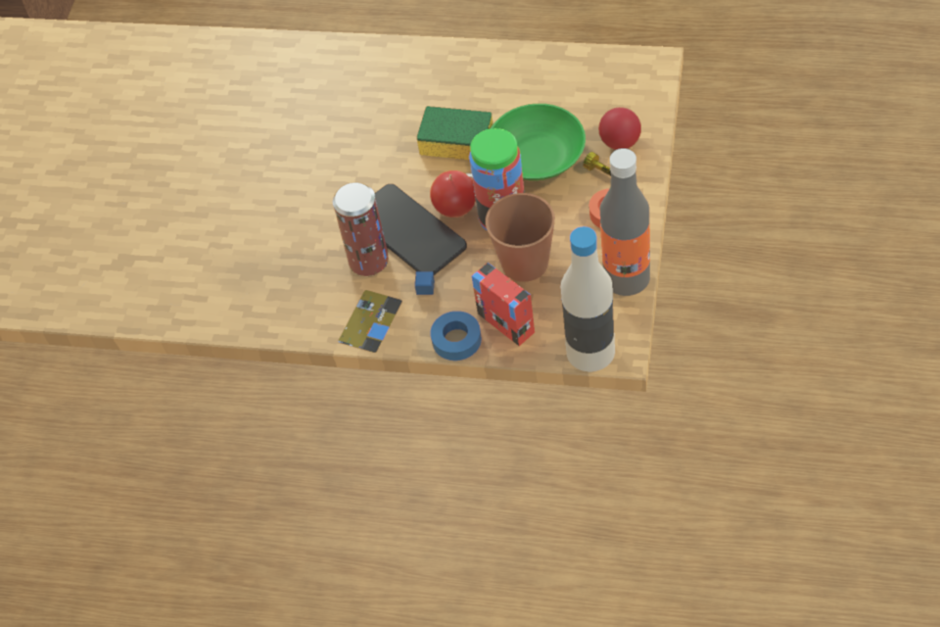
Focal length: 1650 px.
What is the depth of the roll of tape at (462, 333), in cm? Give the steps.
Physical size: about 6.1 cm
Edge pixels: (432, 340), (480, 330)
Size in the image = sqrt((480 - 432)^2 + (340 - 330)^2) = 49 px
Depth = focal length * physical size / size in the image = 1650 * 6.1 / 49 = 205.4 cm
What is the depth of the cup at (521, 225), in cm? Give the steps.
Physical size: about 10.8 cm
Edge pixels: (510, 195), (541, 274)
Size in the image = sqrt((541 - 510)^2 + (274 - 195)^2) = 85 px
Depth = focal length * physical size / size in the image = 1650 * 10.8 / 85 = 209.6 cm
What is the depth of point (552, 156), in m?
2.22
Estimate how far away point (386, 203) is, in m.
2.19
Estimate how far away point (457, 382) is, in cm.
313.8
